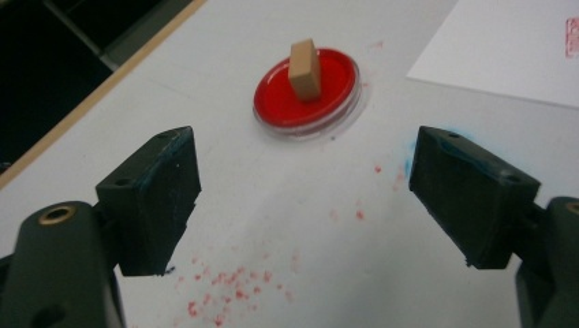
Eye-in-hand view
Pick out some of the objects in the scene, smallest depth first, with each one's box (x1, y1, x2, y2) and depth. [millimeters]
- white paper sheet: [408, 0, 579, 108], 173 mm
- red ink pad: [254, 49, 362, 139], 208 mm

